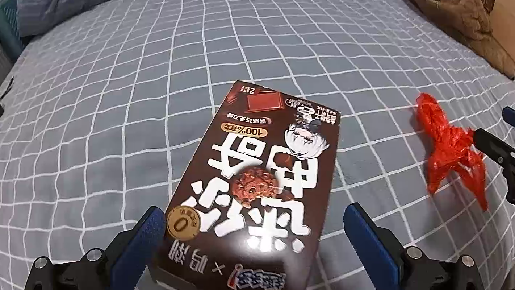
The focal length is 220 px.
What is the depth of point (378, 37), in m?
0.342
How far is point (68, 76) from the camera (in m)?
0.279
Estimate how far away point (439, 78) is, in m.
0.281
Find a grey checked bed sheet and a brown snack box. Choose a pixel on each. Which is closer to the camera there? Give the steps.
Grey checked bed sheet: at (111, 98), depth ≈ 24.1 cm
Brown snack box: at (255, 196), depth ≈ 12.7 cm
Comparison: 12.7 < 24.1
Closer to the camera: brown snack box
